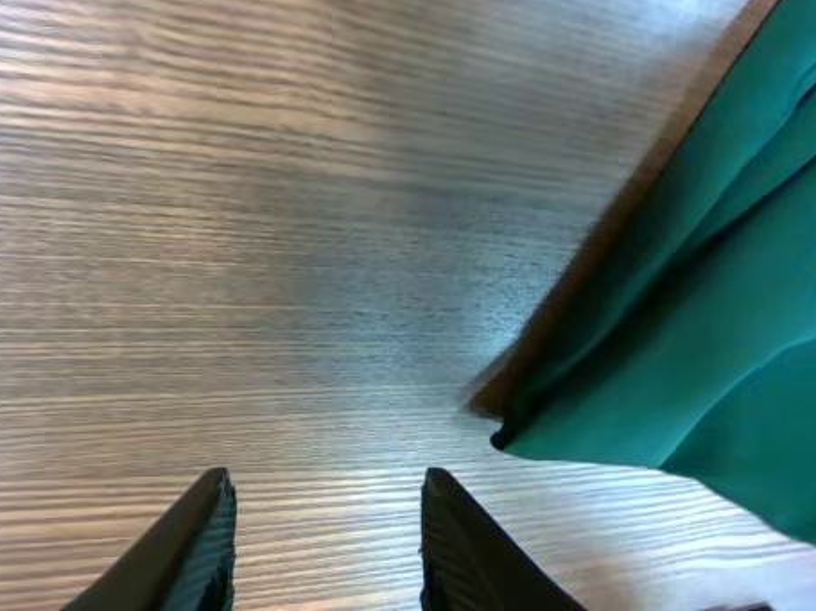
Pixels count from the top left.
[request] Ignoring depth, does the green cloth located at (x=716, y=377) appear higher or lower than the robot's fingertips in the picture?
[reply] higher
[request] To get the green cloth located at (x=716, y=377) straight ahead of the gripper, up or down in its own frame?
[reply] down
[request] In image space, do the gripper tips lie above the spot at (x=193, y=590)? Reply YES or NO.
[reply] YES
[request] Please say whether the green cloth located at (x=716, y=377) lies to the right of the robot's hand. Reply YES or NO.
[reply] YES
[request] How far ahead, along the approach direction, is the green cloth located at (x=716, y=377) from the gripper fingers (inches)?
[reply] 4.6 inches
